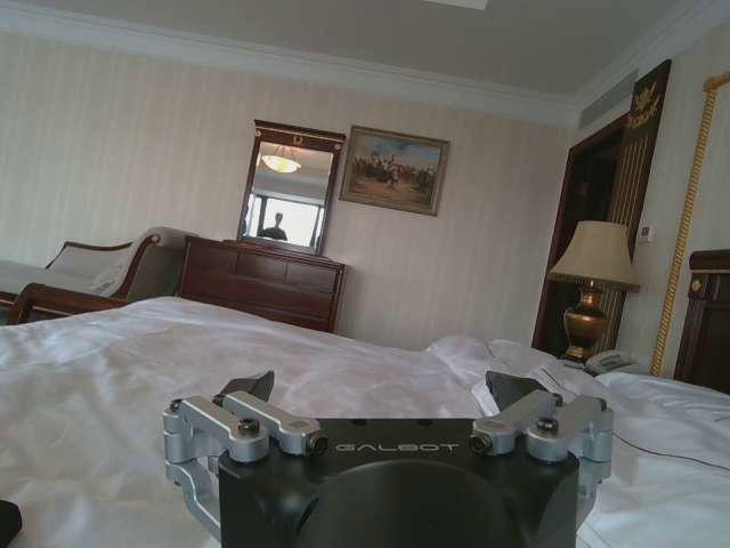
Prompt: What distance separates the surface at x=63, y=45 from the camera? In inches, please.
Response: 143.6 inches

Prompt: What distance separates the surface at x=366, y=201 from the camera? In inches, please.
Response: 140.7 inches

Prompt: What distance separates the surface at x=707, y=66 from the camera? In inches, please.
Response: 80.9 inches

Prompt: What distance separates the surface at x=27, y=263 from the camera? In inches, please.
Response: 145.0 inches

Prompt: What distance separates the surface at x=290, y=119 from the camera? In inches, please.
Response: 141.6 inches

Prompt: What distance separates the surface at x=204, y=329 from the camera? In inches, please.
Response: 47.9 inches

